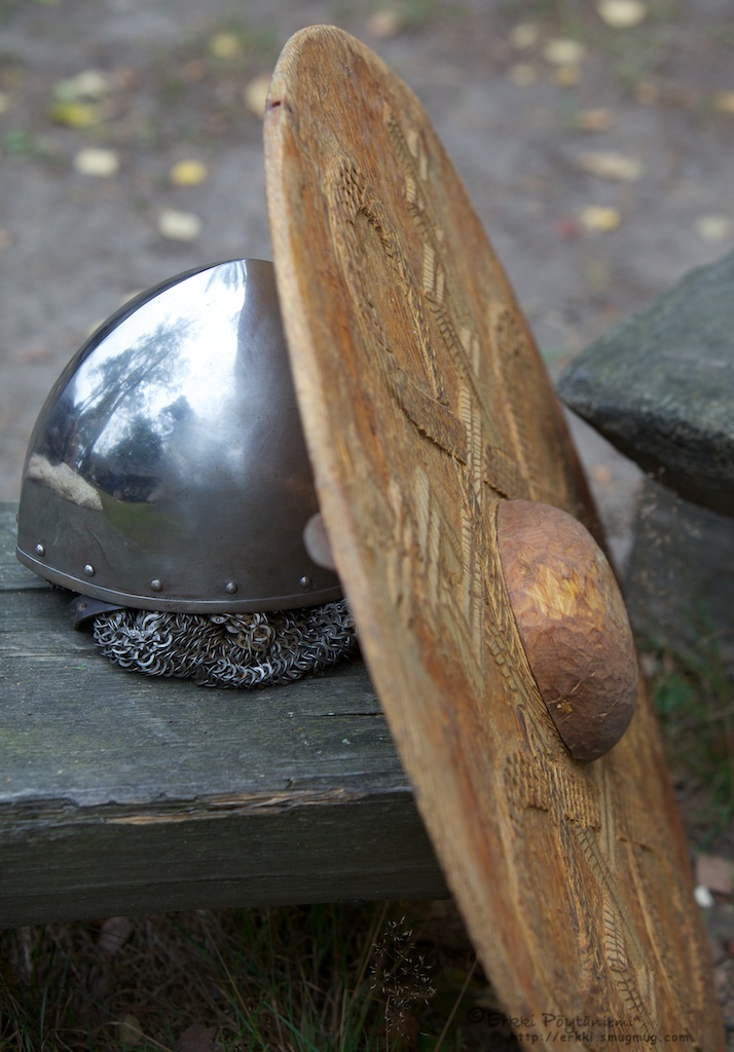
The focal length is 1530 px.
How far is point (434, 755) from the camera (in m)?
0.760
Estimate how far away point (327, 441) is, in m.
0.759
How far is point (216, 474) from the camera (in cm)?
96.6
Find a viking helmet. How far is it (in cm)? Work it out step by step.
Location: (178, 458)
Opposite edges: (175, 673), (200, 269)
Apparent span = √((200 - 175)² + (673 - 269)²) = 405 px
True span ≈ 26.0 cm
Distance from the camera = focal length × true span / apparent span = 1530 × 26.0 / 405 = 98.2 cm
